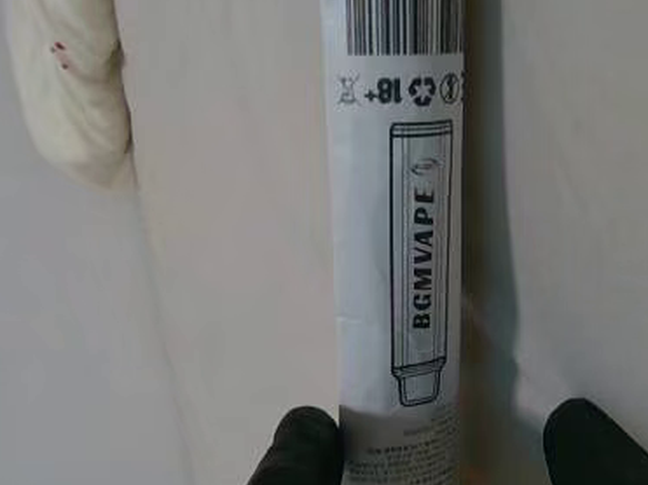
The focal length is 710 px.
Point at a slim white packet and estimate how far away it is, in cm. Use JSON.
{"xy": [400, 285], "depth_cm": 9.8}
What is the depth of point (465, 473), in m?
0.120
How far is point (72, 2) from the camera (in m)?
0.438
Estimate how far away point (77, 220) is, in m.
0.761
